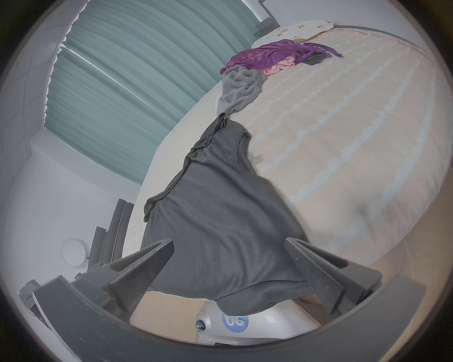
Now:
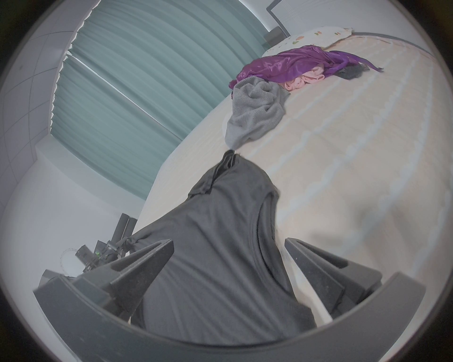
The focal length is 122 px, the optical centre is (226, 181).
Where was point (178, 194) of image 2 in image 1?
[178, 160]
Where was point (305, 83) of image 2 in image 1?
[280, 69]
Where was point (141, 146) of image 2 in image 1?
[137, 131]
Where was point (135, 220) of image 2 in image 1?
[132, 204]
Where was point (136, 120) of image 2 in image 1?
[131, 106]
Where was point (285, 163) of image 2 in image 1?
[255, 120]
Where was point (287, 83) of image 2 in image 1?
[265, 70]
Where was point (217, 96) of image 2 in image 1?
[210, 82]
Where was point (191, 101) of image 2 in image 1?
[185, 86]
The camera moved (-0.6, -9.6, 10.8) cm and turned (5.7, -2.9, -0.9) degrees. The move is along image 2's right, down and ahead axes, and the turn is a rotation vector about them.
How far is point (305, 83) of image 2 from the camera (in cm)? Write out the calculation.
In image 1: (280, 69)
Lens distortion: too large to triangulate
Depth by eye ~ 26.5 cm
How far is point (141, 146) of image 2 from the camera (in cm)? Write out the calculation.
In image 1: (137, 131)
Lens distortion: too large to triangulate
Depth by eye ~ 153.5 cm
